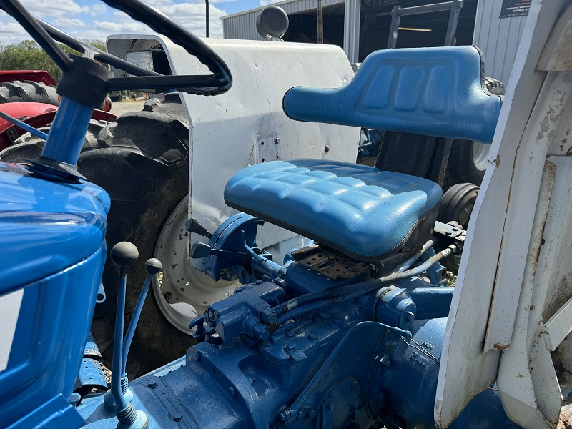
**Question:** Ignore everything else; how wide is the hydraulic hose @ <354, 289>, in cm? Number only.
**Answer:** 2.2

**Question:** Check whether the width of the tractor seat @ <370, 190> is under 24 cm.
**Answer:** No.

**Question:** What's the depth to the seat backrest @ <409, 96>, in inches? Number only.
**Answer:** 68.3

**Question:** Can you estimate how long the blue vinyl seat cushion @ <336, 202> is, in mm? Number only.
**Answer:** 450

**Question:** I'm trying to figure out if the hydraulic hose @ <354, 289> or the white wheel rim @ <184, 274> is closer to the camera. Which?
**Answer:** hydraulic hose

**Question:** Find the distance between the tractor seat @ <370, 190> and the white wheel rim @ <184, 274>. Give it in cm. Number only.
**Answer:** 66.8

